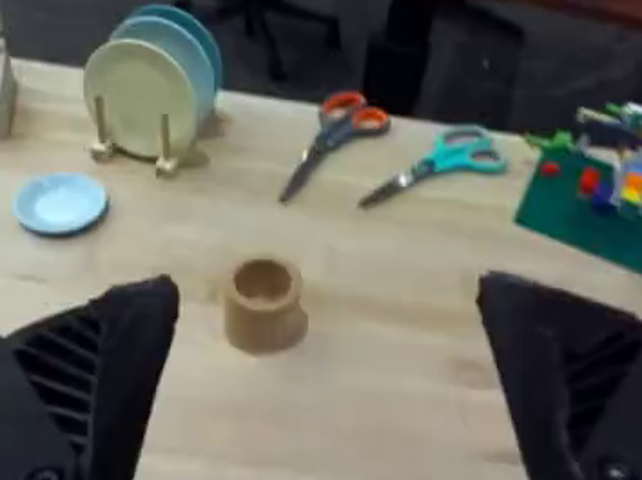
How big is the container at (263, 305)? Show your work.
Actual span ≈ 7.3 cm
Edges: (262, 257), (267, 351)
Apparent span = √((267 − 262)² + (351 − 257)²) = 94 px
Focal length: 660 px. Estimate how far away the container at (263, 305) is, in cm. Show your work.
Depth = focal length × actual span / apparent span = 660 × 7.3 / 94 = 51.3 cm
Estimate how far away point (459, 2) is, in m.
2.691
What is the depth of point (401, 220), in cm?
65.1
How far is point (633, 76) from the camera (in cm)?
249.6
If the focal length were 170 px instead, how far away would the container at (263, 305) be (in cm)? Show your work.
Depth = focal length × actual span / apparent span = 170 × 7.3 / 94 = 13.2 cm
